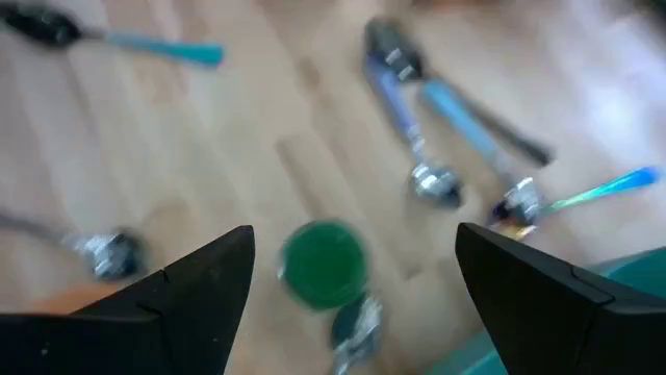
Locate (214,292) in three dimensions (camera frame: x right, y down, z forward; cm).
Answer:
(-2.7, 2.5, 7.9)

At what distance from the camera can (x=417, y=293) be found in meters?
0.269

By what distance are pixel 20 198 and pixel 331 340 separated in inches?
11.00

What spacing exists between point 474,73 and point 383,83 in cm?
9.2

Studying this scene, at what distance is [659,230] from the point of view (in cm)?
29.0

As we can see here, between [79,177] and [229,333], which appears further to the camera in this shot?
[79,177]

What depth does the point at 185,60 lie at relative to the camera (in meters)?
0.316

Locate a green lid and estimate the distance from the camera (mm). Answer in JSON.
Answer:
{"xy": [325, 264], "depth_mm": 168}

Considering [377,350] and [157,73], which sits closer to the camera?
[377,350]

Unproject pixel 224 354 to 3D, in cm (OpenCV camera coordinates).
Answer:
(-2.7, 4.3, 8.6)

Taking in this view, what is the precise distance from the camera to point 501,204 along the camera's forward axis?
280 millimetres

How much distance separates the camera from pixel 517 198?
283 millimetres

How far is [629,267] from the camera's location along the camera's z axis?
0.664 ft

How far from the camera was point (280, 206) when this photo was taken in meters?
0.284

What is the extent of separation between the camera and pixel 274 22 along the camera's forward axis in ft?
1.084

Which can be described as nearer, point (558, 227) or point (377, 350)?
point (377, 350)

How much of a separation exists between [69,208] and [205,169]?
114 millimetres

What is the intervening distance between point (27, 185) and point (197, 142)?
0.468ft
